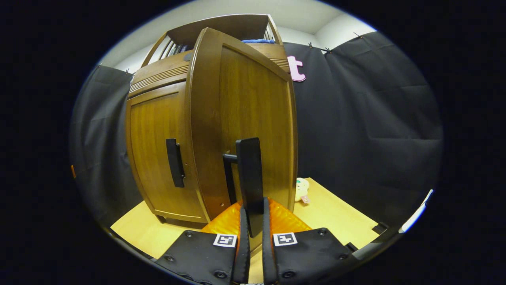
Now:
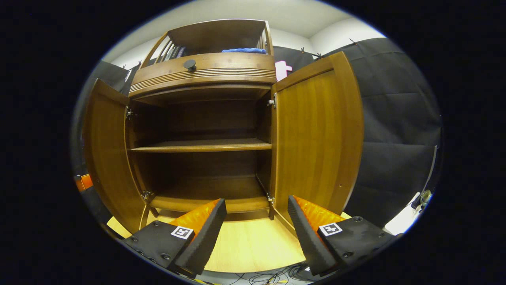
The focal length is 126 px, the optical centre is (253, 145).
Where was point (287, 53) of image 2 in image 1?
[295, 49]
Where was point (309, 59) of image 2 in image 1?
[318, 54]
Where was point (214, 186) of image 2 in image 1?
hidden
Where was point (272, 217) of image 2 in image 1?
hidden
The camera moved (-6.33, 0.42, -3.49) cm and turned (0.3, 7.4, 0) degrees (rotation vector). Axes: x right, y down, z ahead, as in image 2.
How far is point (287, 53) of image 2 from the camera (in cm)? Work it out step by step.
In image 1: (295, 49)
Lens distortion: too large to triangulate
Estimated depth: about 81.8 cm
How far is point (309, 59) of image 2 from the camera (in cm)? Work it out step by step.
In image 1: (318, 54)
Lens distortion: too large to triangulate
Estimated depth: about 86.9 cm
